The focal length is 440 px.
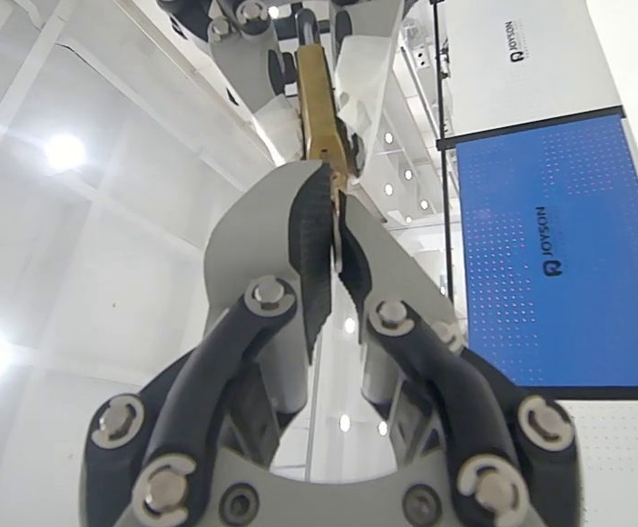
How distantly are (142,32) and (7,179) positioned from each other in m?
2.127

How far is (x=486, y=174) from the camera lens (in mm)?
2508

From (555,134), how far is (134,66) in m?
4.081

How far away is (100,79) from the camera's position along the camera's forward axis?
406.3 centimetres

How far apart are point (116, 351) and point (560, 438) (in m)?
4.776

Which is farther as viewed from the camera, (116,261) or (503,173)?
(116,261)

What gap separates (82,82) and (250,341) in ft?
15.467

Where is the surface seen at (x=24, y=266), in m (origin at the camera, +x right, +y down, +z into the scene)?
(-2.388, 0.027, 3.601)

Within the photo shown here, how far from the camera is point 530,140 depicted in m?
2.447

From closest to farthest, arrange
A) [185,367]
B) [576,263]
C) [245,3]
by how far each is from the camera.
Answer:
[185,367], [245,3], [576,263]

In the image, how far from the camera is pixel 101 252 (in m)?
4.161

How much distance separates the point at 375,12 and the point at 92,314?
4530mm

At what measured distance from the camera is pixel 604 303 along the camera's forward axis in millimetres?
1997

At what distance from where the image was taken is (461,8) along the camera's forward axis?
305.0 cm

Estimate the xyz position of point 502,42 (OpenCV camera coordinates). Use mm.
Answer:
(1283, -1534, 2775)

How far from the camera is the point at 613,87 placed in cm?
231.7

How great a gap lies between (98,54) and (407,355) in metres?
4.888

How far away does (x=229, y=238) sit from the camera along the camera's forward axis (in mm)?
104

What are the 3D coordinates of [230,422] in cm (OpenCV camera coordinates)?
(-1.5, 2.7, 7.8)

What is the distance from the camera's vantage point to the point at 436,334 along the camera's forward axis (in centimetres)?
8.6

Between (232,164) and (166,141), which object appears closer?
(166,141)

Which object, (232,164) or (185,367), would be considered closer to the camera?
(185,367)

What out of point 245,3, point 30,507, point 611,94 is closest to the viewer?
point 245,3
